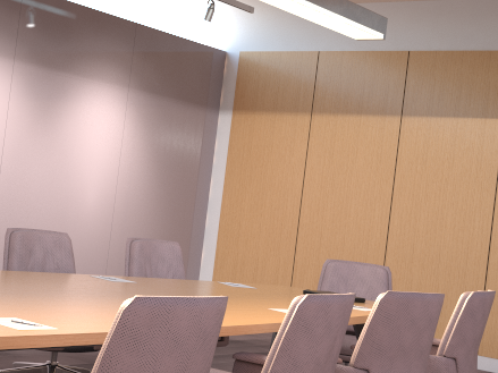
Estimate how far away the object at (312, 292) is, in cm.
618.0
